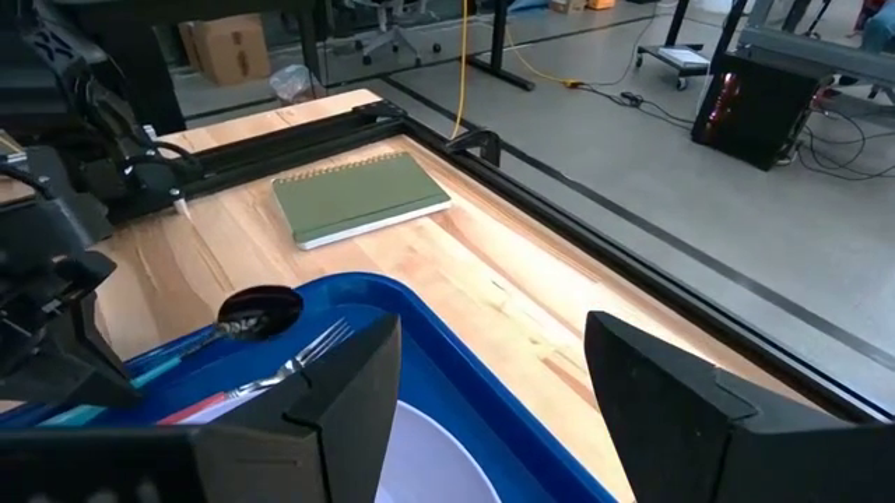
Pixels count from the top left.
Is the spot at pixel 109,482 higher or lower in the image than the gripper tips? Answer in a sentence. The spot at pixel 109,482 is lower in the image.
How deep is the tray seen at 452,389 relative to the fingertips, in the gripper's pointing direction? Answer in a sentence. Measured along the approach axis, the fingertips are short of the tray seen at 452,389 by 0.192 m.
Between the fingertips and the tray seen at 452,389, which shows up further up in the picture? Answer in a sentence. In the picture, the fingertips appear further up.
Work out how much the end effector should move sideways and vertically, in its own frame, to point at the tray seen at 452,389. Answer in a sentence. Aligning the claw with the tray seen at 452,389 in the tool frame takes 0.014 m left and 0.166 m down.
